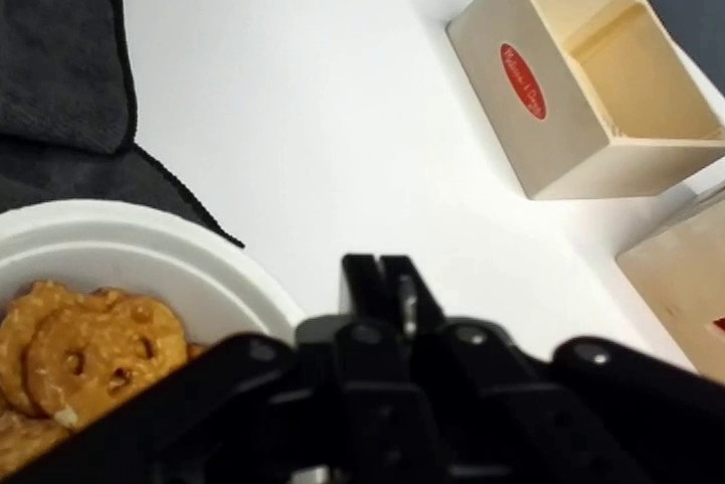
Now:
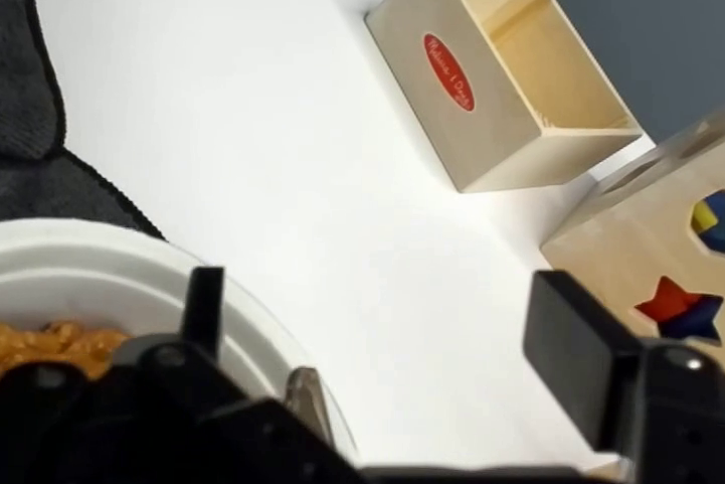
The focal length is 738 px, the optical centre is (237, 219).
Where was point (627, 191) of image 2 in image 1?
[709, 204]
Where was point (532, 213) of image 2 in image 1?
[611, 223]
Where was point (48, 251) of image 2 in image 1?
[96, 227]
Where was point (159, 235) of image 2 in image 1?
[211, 222]
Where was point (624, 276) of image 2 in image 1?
[702, 290]
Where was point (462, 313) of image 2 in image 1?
[516, 315]
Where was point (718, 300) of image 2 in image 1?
out of view
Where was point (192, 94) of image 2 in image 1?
[261, 99]
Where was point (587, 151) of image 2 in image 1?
[675, 162]
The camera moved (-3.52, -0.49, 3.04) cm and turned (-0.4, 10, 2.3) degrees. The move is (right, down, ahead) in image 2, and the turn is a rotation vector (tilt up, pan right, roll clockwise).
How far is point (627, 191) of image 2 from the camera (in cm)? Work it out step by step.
Same point in image 1: (709, 204)
Lens distortion: small
With the camera's turn undone = (709, 204) rotated by (0.4, -10, -2.3) degrees = (543, 186)
Disparity in x = 543 - 627 = -84 px
Pixels from centre = 543 - 237 = 306 px
Depth = (focal length * move right - pixels from centre * move ahead) / disparity = (738 * (-3.52) - 306 * 3.04) / (-84) = (-2597.76 - 930.24) / (-84) = -3528 / (-84) = 42.0 cm
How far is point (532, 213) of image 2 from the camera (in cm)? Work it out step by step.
Same point in image 1: (611, 223)
Lens distortion: small
With the camera's turn undone = (611, 223) rotated by (0.4, -10, -2.3) degrees = (461, 206)
Disparity in x = 461 - 532 = -71 px
Pixels from centre = 461 - 237 = 224 px
Depth = (focal length * move right - pixels from centre * move ahead) / disparity = (738 * (-3.52) - 224 * 3.04) / (-71) = (-2597.76 - 680.96) / (-71) = -3278.72 / (-71) = 46.2 cm
